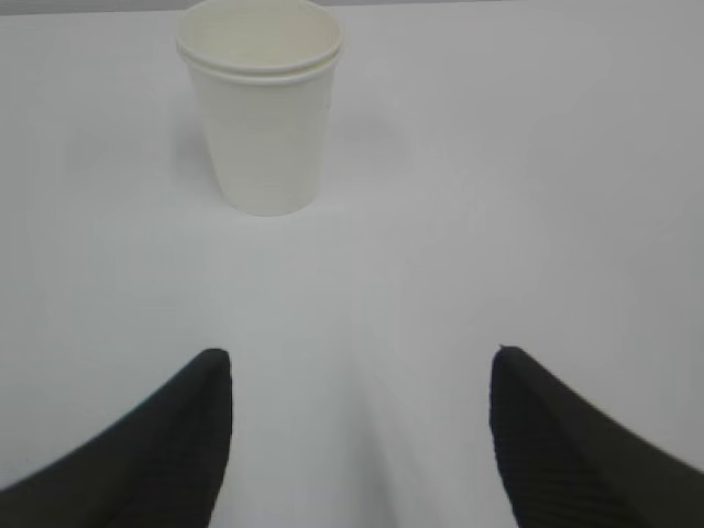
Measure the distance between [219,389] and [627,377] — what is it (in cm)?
17.9

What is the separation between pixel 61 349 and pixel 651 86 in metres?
0.42

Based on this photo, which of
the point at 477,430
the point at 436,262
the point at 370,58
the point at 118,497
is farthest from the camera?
the point at 370,58

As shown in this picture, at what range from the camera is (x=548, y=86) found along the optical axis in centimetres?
39.3

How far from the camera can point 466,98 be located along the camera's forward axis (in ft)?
1.23

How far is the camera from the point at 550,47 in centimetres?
44.0

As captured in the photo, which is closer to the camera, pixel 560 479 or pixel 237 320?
pixel 560 479

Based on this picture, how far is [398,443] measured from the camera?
194 mm

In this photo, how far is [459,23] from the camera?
0.46 metres

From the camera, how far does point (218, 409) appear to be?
10.8cm

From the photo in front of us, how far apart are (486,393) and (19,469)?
16.6 centimetres

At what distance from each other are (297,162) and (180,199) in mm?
69

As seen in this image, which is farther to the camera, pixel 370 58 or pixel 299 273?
pixel 370 58

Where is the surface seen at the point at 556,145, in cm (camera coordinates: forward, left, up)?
(33.9, -12.7, 6.3)

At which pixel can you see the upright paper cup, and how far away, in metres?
(263,100), 0.224 metres

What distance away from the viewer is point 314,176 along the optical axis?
27.5cm

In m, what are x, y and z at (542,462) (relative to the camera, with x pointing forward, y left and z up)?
(0.090, -0.032, -0.036)

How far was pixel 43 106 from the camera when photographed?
1.090ft
